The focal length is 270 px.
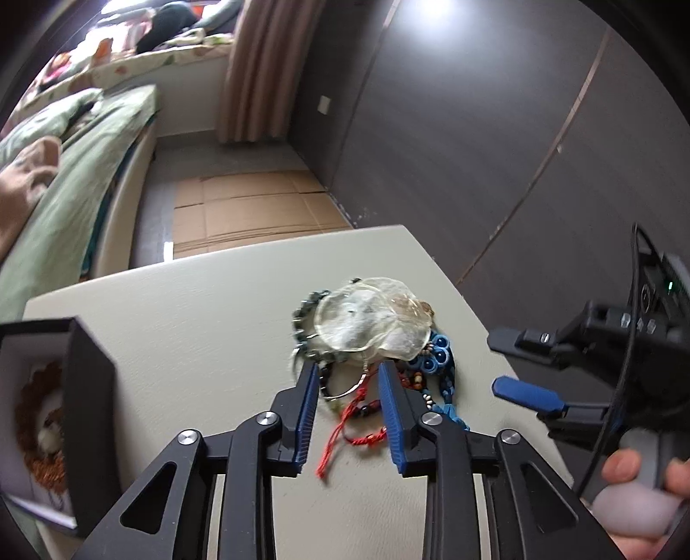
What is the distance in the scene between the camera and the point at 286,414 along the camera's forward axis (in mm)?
79

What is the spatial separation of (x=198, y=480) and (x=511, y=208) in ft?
2.08

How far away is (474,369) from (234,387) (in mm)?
189

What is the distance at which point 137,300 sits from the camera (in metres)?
0.16

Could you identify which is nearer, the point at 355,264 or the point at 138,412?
the point at 138,412

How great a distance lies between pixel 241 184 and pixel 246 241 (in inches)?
15.79

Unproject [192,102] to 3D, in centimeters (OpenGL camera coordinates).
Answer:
(-84.9, 108.3, -96.7)

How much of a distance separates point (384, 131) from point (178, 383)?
0.89 m

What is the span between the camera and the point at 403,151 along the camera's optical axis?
0.71 metres

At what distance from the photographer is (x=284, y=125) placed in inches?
51.30

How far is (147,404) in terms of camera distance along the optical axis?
0.399ft

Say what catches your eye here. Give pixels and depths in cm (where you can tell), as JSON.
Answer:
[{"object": "pale table", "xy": [181, 328], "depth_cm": 16.1}, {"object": "thin silver bangle", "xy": [351, 390]}, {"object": "red cord bracelet", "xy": [358, 427]}, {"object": "open black box", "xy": [82, 414]}]

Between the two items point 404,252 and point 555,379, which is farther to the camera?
point 555,379

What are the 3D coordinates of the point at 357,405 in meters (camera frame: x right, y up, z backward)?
(0.007, -0.069, -0.165)

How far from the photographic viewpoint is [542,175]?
38.7 cm

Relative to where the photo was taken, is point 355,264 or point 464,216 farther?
point 464,216

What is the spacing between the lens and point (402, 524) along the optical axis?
0.392 ft

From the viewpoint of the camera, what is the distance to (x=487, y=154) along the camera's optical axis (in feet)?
1.58
